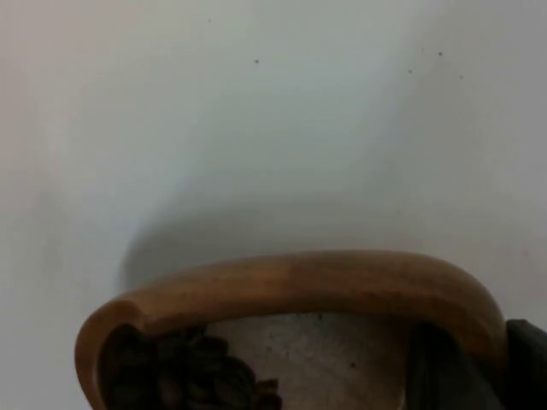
**Question:** More than 7cm between the camera and the point at (x=261, y=199)? Yes or no?
**Answer:** Yes.

**Question:** what is distance of the point at (x=297, y=308) to the camera
Use centimeters.
**Answer:** 11.2cm.

**Question:** Please tell me the depth of the point at (x=87, y=254) as seen from the camera. Use centimeters.
**Answer:** 14.8cm.

**Question:** How far is the point at (x=83, y=240) from where the picture was taken (centimeters)?
**Answer:** 14.8cm.

